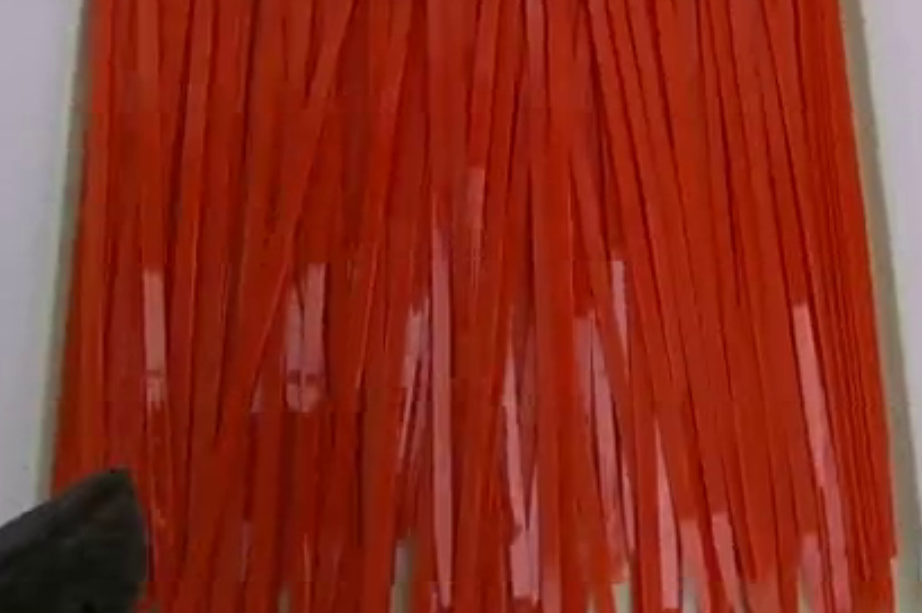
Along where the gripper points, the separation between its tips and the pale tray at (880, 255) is 0.19 m.
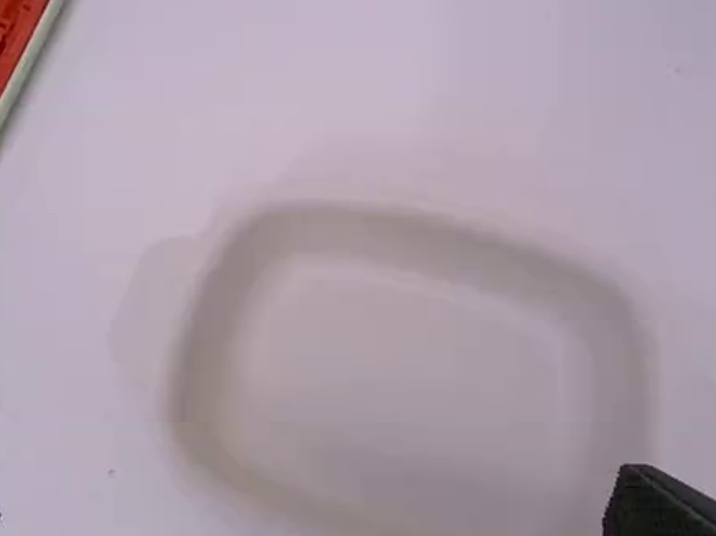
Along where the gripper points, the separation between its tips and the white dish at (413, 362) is 0.17 m.
